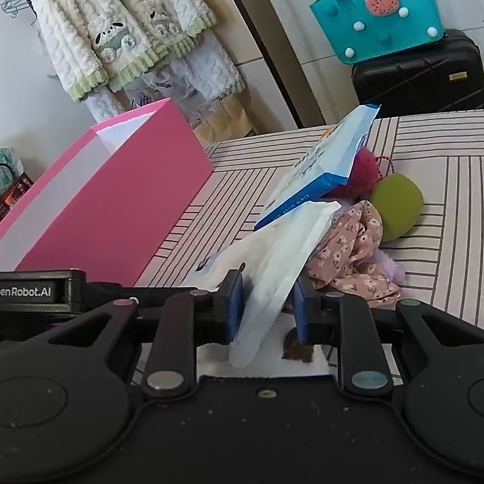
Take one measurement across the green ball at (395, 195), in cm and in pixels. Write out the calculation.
True span ~ 4.1 cm
Endpoints: (389, 175), (406, 232)
Apparent span = sqrt((406 - 389)**2 + (232 - 175)**2) = 59 px
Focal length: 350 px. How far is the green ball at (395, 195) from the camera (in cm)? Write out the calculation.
Depth = focal length * true span / apparent span = 350 * 4.1 / 59 = 24.3 cm
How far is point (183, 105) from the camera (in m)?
1.537
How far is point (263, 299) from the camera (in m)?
0.134
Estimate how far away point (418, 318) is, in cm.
7.8
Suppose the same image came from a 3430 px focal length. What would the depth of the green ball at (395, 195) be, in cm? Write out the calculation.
Depth = focal length * true span / apparent span = 3430 * 4.1 / 59 = 238.4 cm
